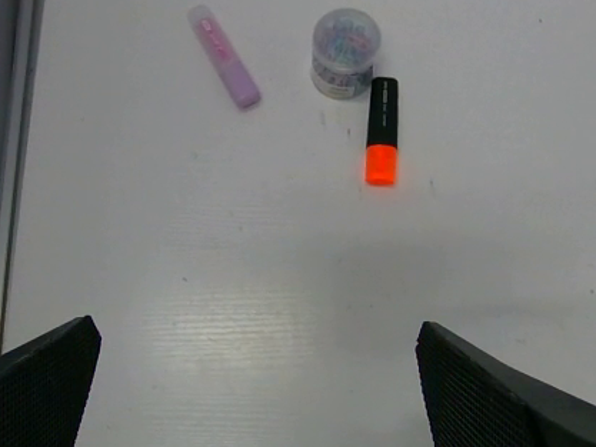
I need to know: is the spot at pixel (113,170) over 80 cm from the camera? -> no
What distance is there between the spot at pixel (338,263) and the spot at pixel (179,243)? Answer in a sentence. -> It comes to 14 cm.
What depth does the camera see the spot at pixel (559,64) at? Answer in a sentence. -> Its depth is about 55 cm.
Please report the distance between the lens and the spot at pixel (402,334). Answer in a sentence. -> The spot at pixel (402,334) sits about 46 cm away.
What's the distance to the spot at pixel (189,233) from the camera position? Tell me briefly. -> Maybe 49 cm.
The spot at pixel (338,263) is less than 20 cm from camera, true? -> no
